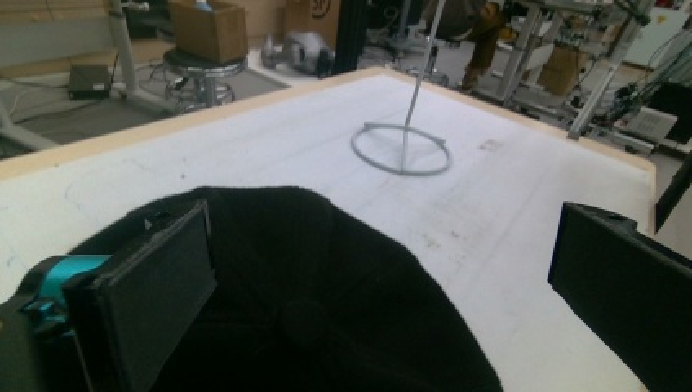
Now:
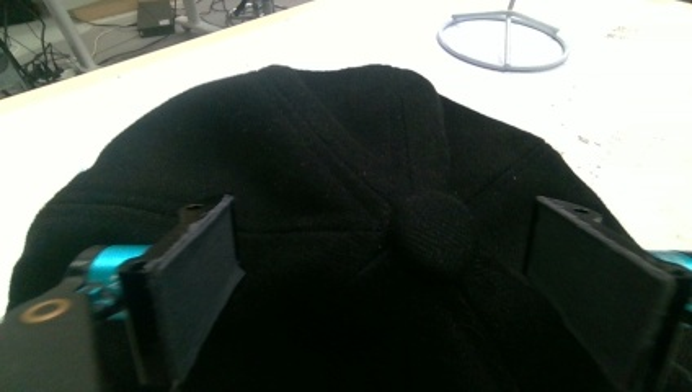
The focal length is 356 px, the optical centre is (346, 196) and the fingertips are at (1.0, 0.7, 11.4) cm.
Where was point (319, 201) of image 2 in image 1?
[232, 302]
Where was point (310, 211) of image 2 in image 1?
[226, 309]
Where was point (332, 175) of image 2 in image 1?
[241, 285]
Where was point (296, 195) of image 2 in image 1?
[216, 295]
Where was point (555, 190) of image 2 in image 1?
[407, 286]
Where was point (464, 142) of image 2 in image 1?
[349, 249]
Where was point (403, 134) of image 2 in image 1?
[297, 251]
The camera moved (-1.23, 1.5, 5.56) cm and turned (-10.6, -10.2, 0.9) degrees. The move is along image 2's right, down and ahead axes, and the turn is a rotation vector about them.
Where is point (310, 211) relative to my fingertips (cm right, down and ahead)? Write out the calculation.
In image 1: (226, 309)
Lens distortion: small, but the shift is too small to rely on once the turn is undone
Depth ≈ 13.5 cm
Right of the camera = (x - centre x) * depth / focal length = (310 - 346) * 13.5 / 356 = -1.4 cm
Down from the camera = (y - centre y) * depth / focal length = (211 - 196) * 13.5 / 356 = 0.6 cm
From the fingertips = (right, down, depth) - fingertips = (-1.4, 0.6, 13.5) - (1.0, 0.7, 11.4) = (-2.4, -0.1, 2.1) cm
Between the fingers? no
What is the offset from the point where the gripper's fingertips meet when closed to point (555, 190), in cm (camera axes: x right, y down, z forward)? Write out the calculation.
In image 1: (407, 286)
Lens distortion: small
Corrected for the turn = (407, 286) rotated by (10.6, 10.2, -0.9) degrees = (473, 219)
Shift in x = 473 - 555 = -82 px
Pixels from centre = 473 - 346 = 127 px
Depth = (focal length * move right - pixels from centre * move ahead) / shift = (356 * (-1.23) - 127 * 5.56) / (-82) = (-437.88 - 706.12) / (-82) = -1144 / (-82) = 14.0 cm
Right of the camera = (x - centre x) * depth / focal length = (555 - 346) * 14.0 / 356 = 8.2 cm
Down from the camera = (y - centre y) * depth / focal length = (190 - 196) * 14.0 / 356 = -0.2 cm
From the fingertips = (right, down, depth) - fingertips = (8.2, -0.2, 14.0) - (1.0, 0.7, 11.4) = (7.2, -0.9, 2.6) cm
Between the fingers? no
